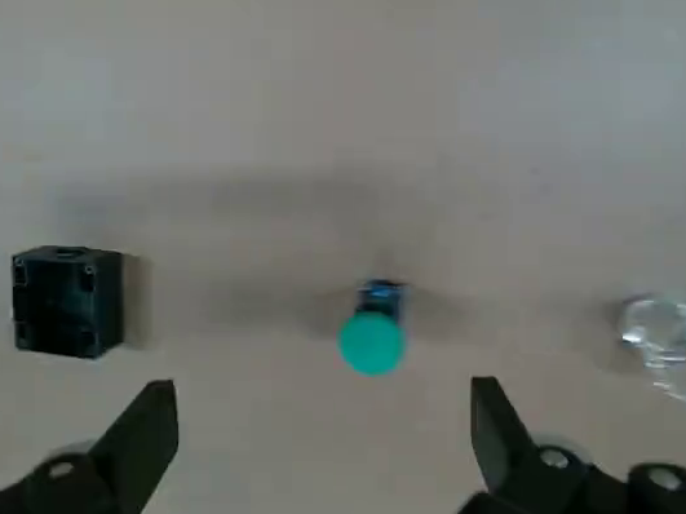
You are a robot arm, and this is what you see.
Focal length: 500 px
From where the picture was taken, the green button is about 29 centimetres away.
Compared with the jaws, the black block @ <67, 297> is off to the left.
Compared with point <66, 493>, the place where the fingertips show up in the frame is higher.
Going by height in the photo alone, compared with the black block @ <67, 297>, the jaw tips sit lower.
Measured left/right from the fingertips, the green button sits 2 centimetres right.
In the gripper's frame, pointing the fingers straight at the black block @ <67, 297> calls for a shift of 21 centimetres left and 4 centimetres down.
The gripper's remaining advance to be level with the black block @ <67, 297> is 21 centimetres.
